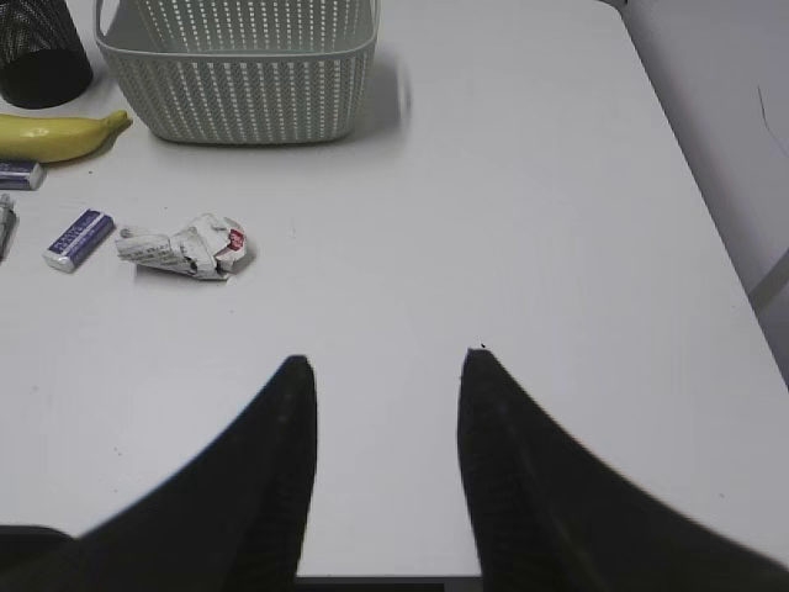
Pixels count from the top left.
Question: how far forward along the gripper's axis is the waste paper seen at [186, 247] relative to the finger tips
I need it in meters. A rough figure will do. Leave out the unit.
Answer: 0.28

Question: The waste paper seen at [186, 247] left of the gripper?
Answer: Yes.

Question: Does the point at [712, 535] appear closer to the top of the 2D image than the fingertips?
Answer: No.

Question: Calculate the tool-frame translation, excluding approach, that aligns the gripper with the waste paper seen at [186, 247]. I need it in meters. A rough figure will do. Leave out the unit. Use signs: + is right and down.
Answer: [-0.13, 0.08]

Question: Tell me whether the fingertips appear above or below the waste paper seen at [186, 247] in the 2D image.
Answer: Below.

